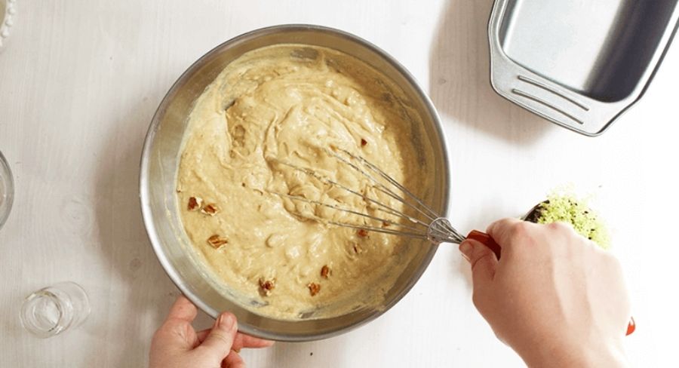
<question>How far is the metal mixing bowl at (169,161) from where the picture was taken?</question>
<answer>61.3 cm.</answer>
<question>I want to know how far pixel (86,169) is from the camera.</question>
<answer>64.8 cm.</answer>
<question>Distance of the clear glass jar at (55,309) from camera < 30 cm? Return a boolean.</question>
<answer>False</answer>
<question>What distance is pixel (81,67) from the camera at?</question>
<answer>65.2 cm.</answer>
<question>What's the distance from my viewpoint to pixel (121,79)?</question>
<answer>65.0 cm.</answer>
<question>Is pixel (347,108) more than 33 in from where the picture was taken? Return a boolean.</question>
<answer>False</answer>
